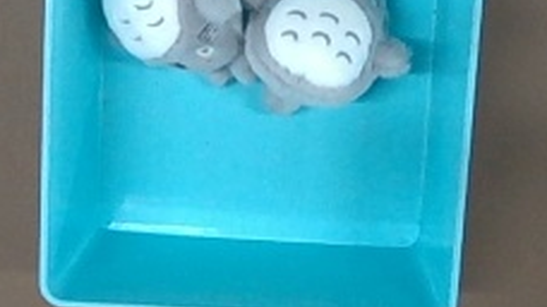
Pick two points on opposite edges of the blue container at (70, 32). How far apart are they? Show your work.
Real span ≈ 24.5 cm
Edge pixels: (47, 23), (478, 46)
Span in the image = √((478 - 47)² + (46 - 23)²) = 432 px
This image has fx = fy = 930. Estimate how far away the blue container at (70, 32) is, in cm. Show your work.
Distance = focal length · real span / span in the image = 930 · 24.5 / 432 = 52.7 cm
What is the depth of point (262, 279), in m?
0.582
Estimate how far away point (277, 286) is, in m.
0.572
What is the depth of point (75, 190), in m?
0.575
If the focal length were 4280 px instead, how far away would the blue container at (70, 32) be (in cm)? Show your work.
Distance = focal length · real span / span in the image = 4280 · 24.5 / 432 = 242.7 cm
